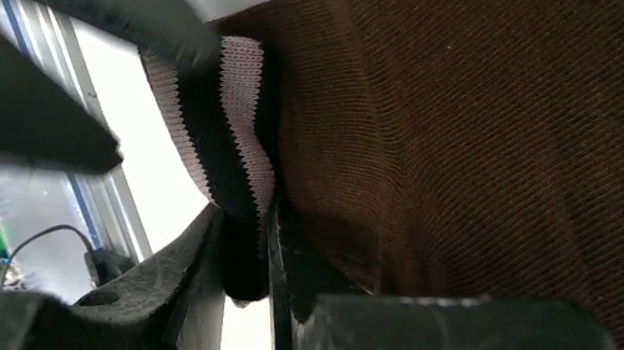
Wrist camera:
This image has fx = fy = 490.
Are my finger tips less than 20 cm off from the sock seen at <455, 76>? yep
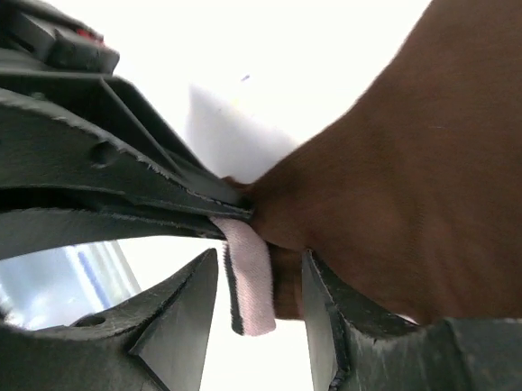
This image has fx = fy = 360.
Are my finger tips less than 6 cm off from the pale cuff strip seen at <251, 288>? yep
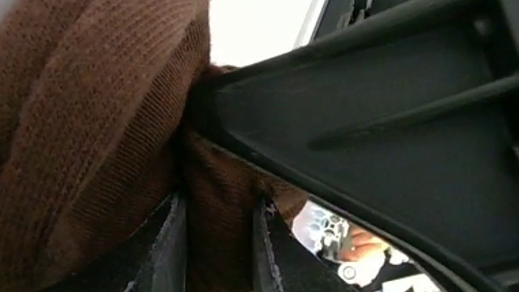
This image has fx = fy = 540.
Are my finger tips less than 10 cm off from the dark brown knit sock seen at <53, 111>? yep
